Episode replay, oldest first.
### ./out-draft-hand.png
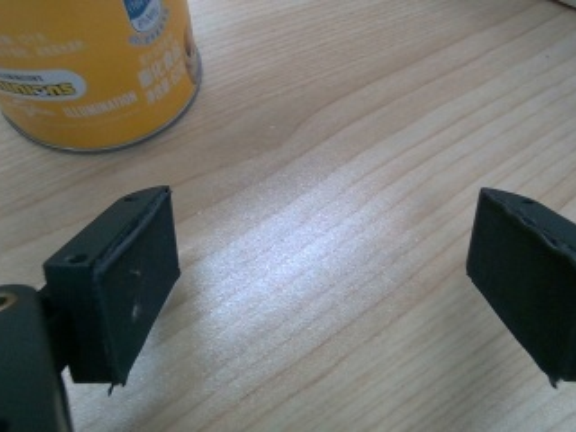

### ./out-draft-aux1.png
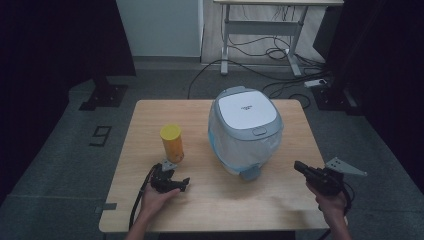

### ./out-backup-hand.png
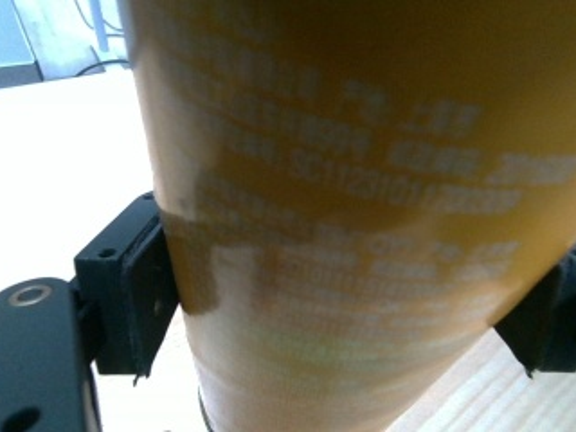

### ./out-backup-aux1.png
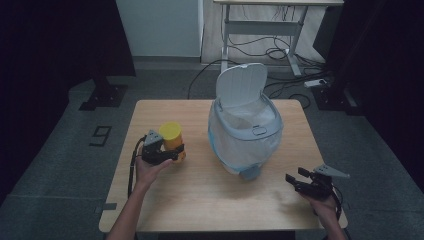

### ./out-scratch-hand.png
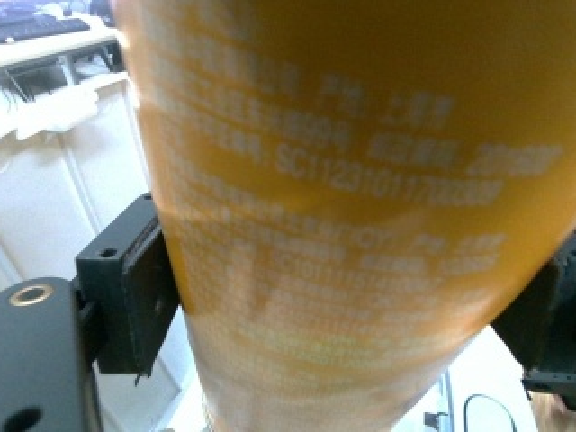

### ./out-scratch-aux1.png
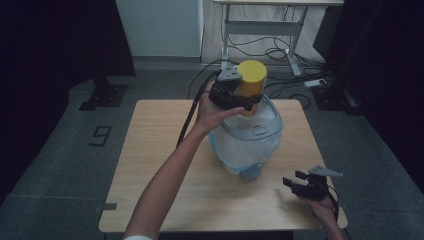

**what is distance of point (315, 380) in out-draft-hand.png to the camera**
roughly 10.3 centimeters

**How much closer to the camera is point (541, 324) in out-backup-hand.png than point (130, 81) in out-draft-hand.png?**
3.2 centimeters

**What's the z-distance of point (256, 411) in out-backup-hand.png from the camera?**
roughly 9.2 centimeters

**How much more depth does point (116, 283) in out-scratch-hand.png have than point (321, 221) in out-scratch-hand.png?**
roughly 2.2 centimeters

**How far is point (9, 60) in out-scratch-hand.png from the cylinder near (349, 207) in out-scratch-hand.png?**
roughly 154.1 centimeters

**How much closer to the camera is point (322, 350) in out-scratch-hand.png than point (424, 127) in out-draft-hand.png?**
7.2 centimeters

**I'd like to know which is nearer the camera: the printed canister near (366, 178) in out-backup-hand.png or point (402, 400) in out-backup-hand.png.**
the printed canister near (366, 178) in out-backup-hand.png

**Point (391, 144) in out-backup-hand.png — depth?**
roughly 4.2 centimeters

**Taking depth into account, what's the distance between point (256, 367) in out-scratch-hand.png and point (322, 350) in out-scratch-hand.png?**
roughly 1.7 centimeters

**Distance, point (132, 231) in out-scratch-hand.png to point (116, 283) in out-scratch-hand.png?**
roughly 1.3 centimeters

